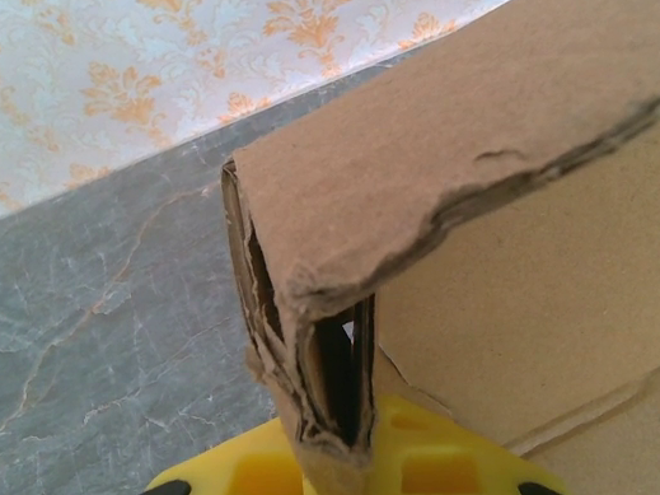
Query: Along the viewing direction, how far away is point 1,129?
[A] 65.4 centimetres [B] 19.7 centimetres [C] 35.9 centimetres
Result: C
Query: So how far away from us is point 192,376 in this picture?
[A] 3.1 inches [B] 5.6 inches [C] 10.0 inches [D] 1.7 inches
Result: C
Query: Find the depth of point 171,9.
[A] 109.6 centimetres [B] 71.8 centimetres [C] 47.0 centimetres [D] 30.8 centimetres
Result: D
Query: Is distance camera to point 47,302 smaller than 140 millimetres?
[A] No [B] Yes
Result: A
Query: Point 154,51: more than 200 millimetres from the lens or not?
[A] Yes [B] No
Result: A
